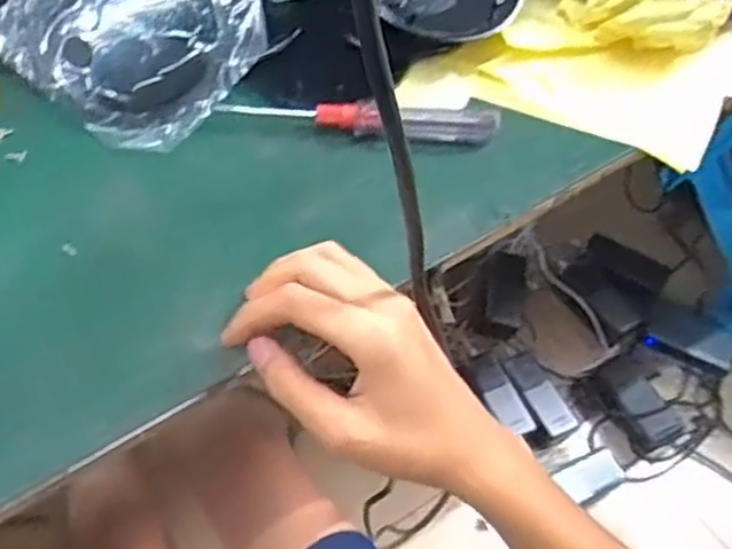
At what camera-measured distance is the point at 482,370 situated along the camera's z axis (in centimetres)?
122.2

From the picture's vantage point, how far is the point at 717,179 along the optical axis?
134.3cm

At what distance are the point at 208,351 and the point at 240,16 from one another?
0.20m

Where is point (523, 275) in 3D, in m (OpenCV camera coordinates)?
(0.237, 0.000, 1.316)

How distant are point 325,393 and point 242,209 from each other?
133 millimetres

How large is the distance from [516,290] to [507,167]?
0.84 metres

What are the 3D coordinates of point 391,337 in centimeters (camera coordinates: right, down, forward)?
(0.8, 2.7, 35.3)

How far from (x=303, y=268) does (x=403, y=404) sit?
0.08m

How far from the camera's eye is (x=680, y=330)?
1328 mm

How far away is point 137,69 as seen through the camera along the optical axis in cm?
43.9

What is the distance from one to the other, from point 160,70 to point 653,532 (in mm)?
1066

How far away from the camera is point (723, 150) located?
1.35 metres

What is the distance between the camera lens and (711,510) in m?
1.22

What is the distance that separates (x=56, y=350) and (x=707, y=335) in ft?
3.83

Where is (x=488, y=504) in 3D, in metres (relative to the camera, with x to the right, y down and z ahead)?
(0.052, 0.106, 0.380)

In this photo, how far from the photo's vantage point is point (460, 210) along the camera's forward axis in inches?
17.77

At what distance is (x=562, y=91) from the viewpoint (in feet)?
1.63

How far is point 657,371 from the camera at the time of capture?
1.32 meters
